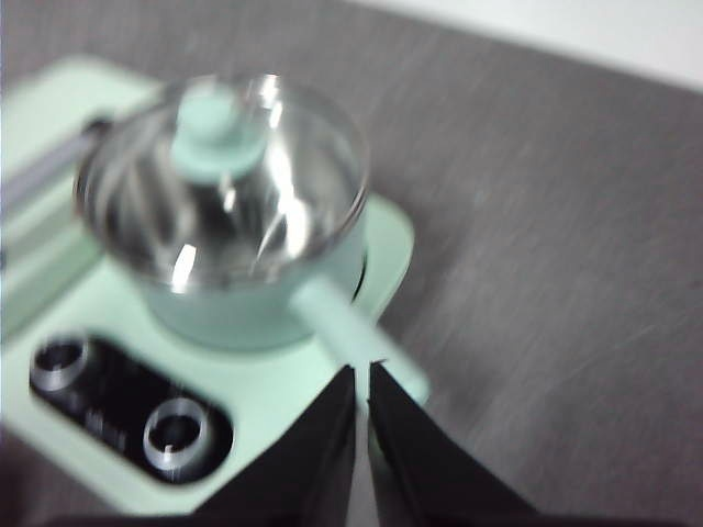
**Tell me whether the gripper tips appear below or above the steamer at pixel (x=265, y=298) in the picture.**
below

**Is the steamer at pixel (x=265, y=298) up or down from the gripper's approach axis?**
down

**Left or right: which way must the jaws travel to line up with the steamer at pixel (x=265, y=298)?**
left

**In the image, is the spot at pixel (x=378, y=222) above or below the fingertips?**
above

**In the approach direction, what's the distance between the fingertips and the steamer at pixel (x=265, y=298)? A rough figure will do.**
about 12 centimetres

